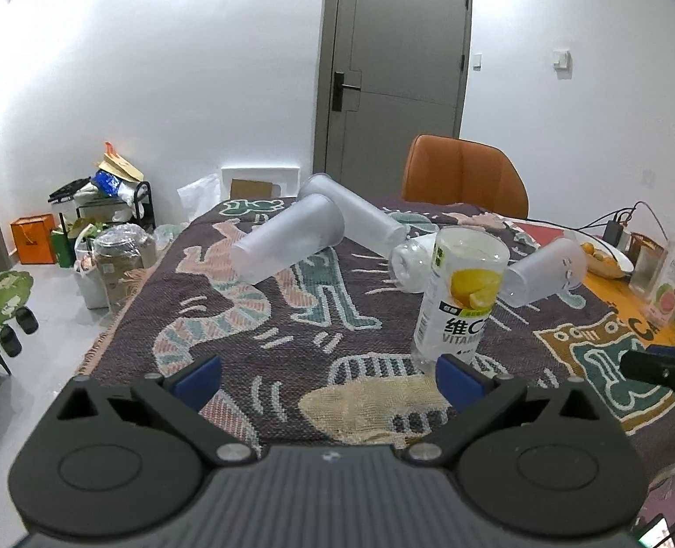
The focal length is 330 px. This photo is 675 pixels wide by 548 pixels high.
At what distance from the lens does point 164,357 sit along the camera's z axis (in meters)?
0.262

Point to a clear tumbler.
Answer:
(410, 261)

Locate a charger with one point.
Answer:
(614, 231)

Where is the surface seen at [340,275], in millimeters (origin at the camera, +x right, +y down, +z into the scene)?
(4, 2, 413)

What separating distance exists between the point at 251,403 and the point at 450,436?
0.200 m

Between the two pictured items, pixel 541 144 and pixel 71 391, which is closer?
pixel 71 391

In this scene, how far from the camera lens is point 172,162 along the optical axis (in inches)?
63.48

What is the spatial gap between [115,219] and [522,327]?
6.233 ft

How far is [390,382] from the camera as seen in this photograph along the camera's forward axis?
26.7cm

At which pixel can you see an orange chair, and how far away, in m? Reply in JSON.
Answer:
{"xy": [464, 174], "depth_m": 0.958}

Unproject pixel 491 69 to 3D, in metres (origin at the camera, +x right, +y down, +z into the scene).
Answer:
(0.811, -1.073, 1.323)

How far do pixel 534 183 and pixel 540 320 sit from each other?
1.088m

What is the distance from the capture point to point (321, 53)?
4.731 feet

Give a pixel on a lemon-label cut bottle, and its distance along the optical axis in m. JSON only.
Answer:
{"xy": [460, 293], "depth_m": 0.224}

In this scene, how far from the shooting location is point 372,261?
1.486 feet

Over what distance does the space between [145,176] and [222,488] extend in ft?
6.612

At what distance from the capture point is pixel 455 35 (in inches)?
56.72

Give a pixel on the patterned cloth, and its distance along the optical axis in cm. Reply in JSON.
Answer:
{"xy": [289, 336], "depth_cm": 30.7}

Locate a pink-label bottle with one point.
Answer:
[666,284]

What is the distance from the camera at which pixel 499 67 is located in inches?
49.25

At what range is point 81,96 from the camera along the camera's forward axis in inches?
49.83

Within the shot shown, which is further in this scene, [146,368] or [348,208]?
[348,208]

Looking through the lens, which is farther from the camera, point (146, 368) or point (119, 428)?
point (146, 368)
